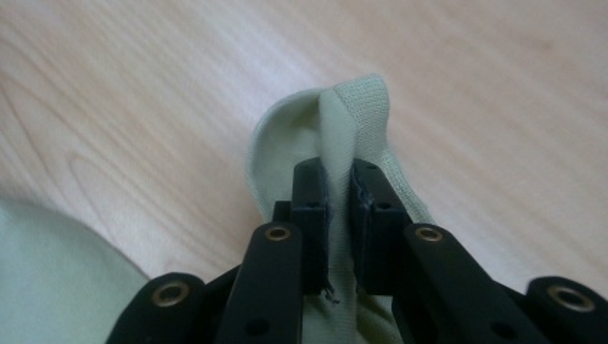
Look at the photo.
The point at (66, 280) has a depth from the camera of 11.0 centimetres.
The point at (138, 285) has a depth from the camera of 11.3 centimetres.
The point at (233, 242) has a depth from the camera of 12.2 centimetres.
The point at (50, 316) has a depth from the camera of 10.6 centimetres.
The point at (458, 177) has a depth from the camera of 14.5 centimetres.
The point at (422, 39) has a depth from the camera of 17.0 centimetres.
